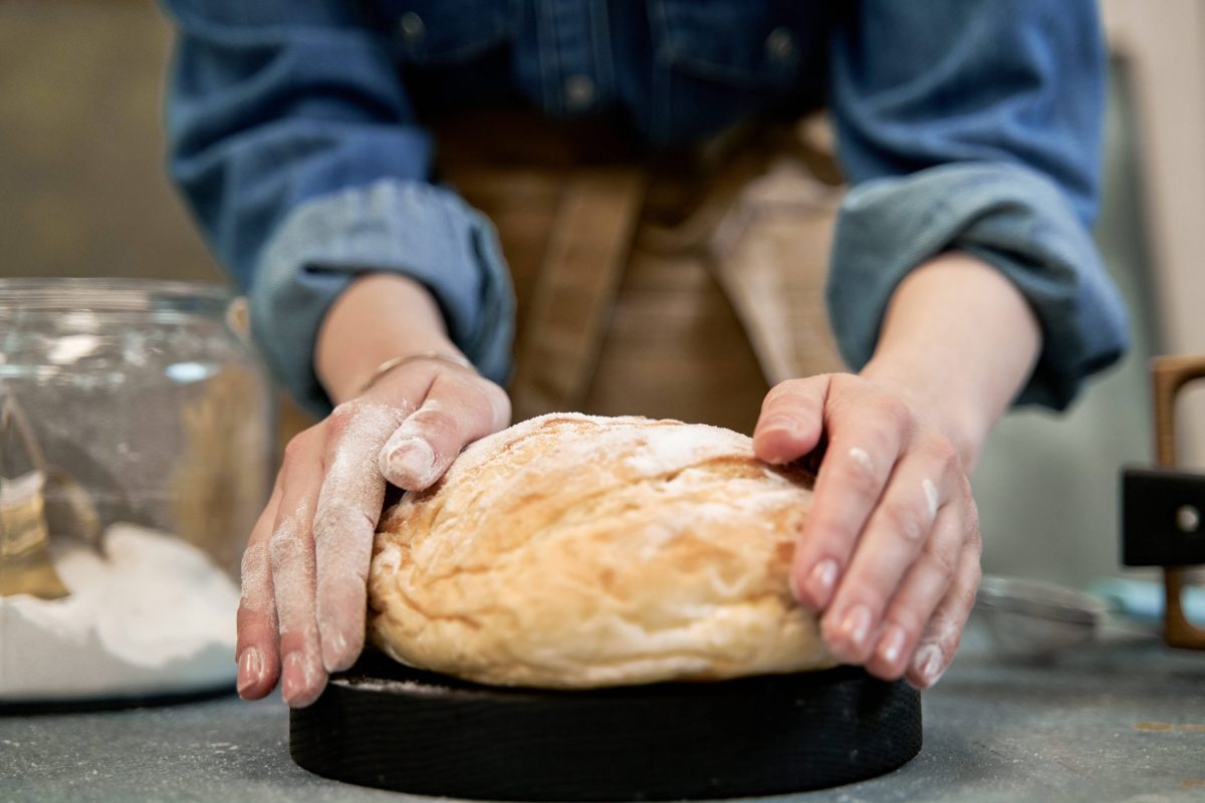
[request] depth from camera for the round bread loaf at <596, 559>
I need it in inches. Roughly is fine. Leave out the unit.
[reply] 28
